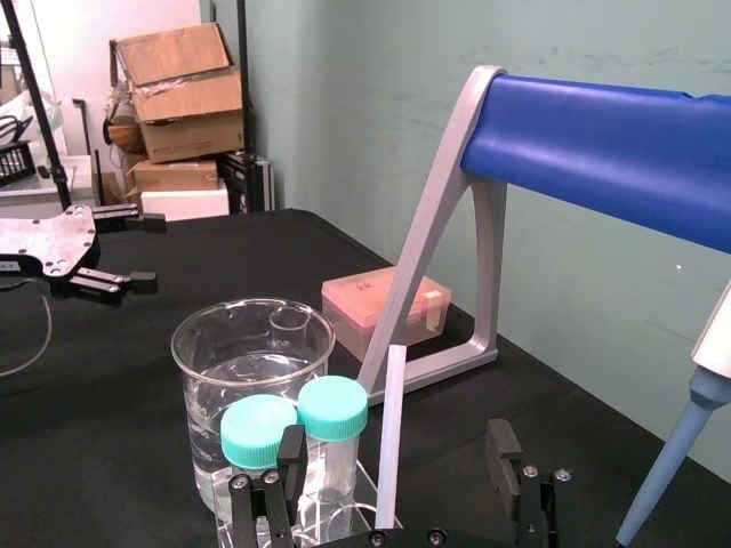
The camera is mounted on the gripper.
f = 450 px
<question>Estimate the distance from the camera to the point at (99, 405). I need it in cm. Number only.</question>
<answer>37.1</answer>
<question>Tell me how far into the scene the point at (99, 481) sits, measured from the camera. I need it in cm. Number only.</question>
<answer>30.6</answer>
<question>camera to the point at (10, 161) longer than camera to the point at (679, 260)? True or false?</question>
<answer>True.</answer>
